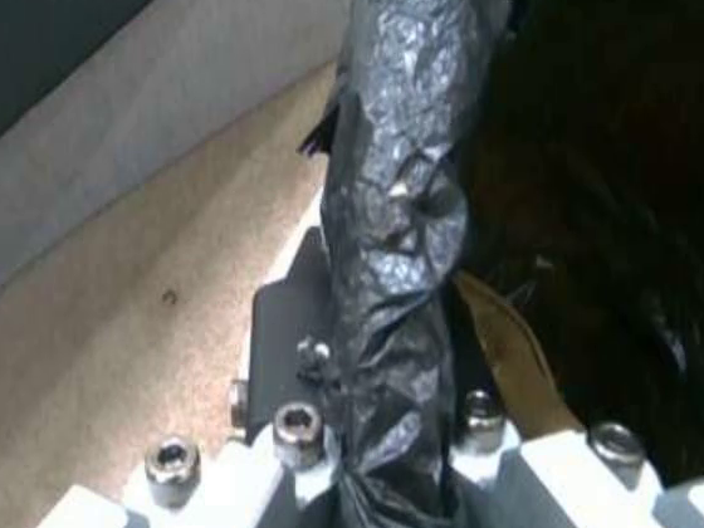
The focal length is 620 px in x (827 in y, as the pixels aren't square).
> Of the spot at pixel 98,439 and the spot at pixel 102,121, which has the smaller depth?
the spot at pixel 98,439
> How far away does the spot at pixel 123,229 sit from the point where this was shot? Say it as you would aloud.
sixty-two centimetres
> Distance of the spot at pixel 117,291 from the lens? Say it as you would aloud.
fifty-eight centimetres
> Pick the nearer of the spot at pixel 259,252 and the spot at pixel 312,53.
the spot at pixel 259,252
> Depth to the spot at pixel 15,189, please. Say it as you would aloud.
fifty-five centimetres
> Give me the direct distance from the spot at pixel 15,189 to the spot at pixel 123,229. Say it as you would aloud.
eleven centimetres
